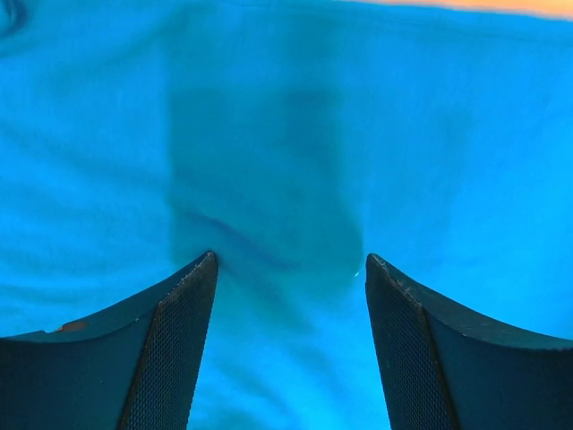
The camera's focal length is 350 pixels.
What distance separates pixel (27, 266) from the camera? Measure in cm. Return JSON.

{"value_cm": 14.2}

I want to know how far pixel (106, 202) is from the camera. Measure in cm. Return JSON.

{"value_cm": 13.8}

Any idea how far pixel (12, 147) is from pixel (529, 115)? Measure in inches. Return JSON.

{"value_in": 8.2}

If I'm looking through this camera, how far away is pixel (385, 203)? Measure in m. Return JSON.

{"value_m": 0.154}

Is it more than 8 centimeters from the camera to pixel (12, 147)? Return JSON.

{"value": true}

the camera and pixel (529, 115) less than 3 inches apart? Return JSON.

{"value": false}

